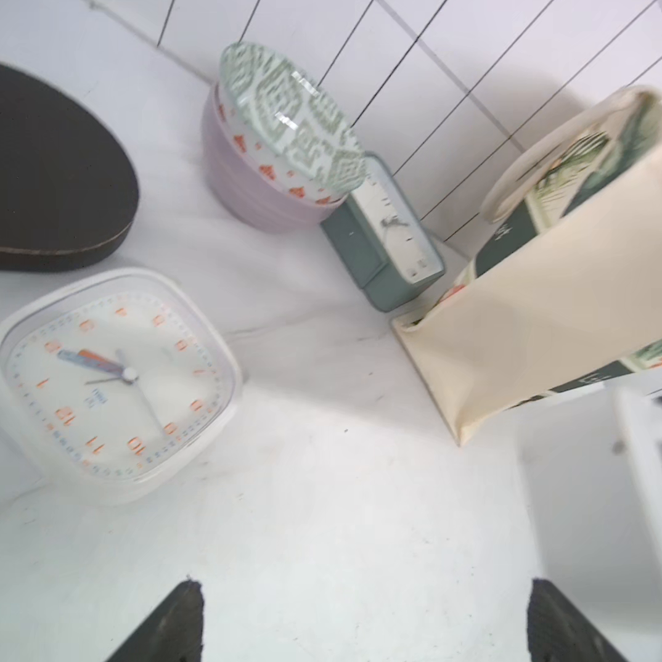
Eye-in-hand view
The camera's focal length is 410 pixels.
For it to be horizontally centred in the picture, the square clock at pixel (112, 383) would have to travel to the right.
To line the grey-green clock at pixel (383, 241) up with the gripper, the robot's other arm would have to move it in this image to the left.
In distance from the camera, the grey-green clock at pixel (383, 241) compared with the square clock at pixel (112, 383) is farther.
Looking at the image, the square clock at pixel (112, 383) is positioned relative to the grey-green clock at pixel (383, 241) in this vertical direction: down.
